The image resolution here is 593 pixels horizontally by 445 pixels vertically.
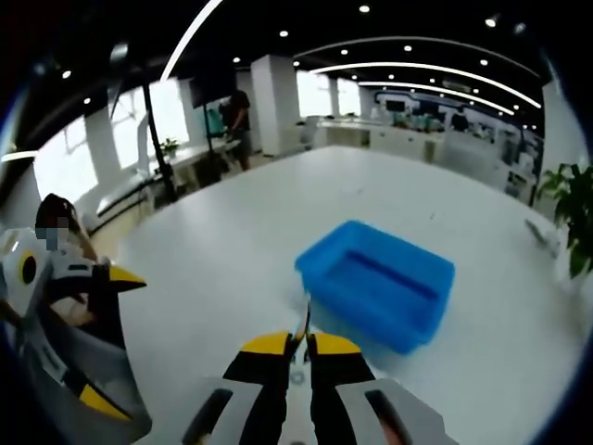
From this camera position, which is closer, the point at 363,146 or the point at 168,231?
the point at 168,231

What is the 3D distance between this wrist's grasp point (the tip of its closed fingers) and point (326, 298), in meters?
0.090

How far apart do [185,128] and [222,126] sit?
267.3 cm

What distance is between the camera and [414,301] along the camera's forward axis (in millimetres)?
212

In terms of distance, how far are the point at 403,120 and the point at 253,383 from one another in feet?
18.068

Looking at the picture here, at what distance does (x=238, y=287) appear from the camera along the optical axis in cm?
26.5

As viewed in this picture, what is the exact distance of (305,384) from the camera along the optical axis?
0.153 meters

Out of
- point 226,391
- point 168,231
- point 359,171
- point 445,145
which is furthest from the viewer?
point 445,145

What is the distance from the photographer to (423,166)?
702 millimetres

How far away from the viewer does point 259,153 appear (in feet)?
13.774

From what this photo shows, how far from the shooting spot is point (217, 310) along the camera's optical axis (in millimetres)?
233

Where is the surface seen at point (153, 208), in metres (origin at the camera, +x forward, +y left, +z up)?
(1.601, 1.497, 0.292)

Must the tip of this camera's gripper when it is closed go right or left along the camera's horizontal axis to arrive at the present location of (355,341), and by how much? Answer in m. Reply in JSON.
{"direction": "right", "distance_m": 0.057}

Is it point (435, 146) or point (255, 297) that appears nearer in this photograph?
point (255, 297)

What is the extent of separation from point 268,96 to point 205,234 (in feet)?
12.441

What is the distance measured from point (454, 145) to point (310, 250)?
1441mm

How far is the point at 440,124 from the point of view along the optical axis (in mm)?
3307

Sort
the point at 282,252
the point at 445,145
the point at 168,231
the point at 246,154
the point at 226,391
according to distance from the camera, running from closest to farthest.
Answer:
the point at 226,391 → the point at 282,252 → the point at 168,231 → the point at 445,145 → the point at 246,154

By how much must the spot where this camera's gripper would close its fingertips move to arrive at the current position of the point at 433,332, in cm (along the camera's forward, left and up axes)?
(0.3, -11.4, -2.2)

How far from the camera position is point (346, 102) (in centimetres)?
477.8

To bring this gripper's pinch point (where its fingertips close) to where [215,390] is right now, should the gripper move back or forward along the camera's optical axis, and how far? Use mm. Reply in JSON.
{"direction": "back", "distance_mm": 79}

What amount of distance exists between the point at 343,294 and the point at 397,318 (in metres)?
0.087

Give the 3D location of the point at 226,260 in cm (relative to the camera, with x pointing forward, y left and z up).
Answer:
(31.5, 12.3, -4.1)

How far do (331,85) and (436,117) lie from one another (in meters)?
2.991

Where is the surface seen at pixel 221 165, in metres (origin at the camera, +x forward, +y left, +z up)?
(2.021, 0.883, 0.812)

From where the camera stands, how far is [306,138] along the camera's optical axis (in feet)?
6.652

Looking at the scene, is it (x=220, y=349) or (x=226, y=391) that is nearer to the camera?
(x=226, y=391)
